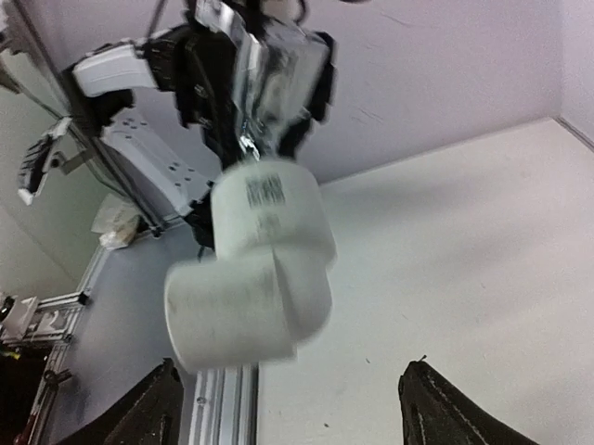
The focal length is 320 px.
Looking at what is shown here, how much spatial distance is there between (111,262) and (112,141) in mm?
478

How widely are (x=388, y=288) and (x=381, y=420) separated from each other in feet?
0.617

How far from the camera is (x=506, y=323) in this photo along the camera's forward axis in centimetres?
32.5

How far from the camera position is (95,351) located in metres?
0.555

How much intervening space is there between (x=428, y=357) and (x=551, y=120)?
0.619m

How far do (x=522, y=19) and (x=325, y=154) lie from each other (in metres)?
0.526

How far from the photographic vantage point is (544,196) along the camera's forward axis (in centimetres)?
42.4

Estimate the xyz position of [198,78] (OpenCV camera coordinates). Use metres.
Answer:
(-0.052, -0.083, 0.165)

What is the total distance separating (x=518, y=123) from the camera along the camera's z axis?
1.888ft

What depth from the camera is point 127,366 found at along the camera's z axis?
49.6 centimetres

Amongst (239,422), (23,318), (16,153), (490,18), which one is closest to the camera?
(239,422)

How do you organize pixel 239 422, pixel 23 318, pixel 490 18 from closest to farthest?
1. pixel 239 422
2. pixel 490 18
3. pixel 23 318

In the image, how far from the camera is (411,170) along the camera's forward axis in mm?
605

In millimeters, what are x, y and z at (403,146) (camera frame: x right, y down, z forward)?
(239, -162, 637)

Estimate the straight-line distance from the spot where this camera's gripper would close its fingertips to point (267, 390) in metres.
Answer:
0.347

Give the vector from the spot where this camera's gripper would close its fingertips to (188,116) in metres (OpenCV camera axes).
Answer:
(-0.071, -0.123, 0.107)

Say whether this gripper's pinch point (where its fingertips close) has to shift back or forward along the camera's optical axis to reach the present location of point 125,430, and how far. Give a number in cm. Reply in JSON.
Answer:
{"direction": "back", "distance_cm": 3.6}

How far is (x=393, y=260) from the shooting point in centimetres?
47.0

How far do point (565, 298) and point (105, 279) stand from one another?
37.37 inches

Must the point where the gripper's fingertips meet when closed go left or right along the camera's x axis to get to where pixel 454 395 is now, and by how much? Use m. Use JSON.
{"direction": "right", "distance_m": 0.039}

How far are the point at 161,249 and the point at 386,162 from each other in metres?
0.558

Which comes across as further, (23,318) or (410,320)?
(23,318)

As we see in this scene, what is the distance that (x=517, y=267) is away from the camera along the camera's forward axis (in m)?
0.369

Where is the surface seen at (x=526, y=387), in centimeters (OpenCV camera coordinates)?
(26.7, 18.6, 25.9)

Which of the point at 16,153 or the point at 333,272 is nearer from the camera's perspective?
the point at 333,272

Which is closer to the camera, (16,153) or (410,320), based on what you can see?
(410,320)

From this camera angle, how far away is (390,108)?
0.585m
